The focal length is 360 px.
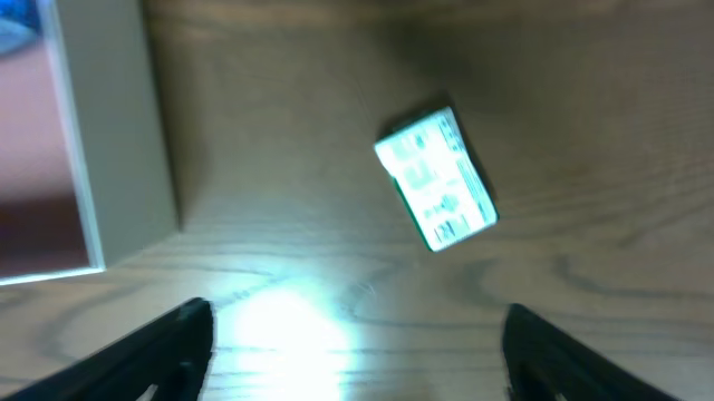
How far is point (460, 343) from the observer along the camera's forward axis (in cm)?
29.0

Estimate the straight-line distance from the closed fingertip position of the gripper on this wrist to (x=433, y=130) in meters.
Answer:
0.176

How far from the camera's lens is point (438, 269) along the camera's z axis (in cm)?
28.2

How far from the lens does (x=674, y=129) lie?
0.274m

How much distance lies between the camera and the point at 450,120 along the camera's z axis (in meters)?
0.243

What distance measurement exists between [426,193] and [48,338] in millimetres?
313

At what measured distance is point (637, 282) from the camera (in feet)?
0.942

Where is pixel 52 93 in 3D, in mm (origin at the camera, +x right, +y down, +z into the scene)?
(-219, -77, 261)

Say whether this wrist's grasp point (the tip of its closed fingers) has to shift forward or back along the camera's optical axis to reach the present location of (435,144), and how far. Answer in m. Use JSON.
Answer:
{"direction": "forward", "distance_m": 0.148}

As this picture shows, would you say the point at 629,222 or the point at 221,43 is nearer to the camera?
the point at 221,43

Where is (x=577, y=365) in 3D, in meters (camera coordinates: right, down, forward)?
(0.041, 0.031, 0.065)

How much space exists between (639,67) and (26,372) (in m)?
0.529

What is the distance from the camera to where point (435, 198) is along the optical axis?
25.0cm

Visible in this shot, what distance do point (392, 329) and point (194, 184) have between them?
18.9cm

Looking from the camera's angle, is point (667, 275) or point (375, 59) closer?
point (375, 59)

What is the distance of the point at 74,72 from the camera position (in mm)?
185

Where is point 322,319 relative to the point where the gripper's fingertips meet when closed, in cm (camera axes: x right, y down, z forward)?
(-2.4, 6.0, 19.0)

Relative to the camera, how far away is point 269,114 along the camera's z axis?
0.266 m

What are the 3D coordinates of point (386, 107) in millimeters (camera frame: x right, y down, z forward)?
(24, -67, 268)

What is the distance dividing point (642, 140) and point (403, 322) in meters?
0.231

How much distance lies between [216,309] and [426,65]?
24.5 centimetres

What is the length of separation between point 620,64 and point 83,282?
0.442 metres

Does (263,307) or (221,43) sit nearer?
(221,43)

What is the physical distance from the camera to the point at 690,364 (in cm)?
29.6

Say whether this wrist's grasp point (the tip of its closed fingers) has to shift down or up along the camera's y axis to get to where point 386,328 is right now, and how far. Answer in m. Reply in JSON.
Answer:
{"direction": "down", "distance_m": 0.068}
